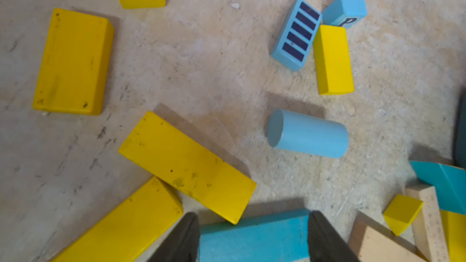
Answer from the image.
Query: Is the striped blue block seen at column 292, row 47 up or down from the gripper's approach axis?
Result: up
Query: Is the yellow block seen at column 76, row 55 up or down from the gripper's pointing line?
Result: up
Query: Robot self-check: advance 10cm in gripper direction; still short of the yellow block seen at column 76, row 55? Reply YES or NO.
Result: NO
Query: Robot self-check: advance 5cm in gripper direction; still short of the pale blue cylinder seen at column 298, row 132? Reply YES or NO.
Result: YES
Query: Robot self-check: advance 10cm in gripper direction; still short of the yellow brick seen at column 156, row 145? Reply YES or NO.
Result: NO
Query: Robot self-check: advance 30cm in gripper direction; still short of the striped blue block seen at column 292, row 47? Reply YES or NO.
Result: NO
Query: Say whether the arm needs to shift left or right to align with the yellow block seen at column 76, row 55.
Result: left
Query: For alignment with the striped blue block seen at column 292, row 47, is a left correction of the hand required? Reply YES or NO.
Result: NO
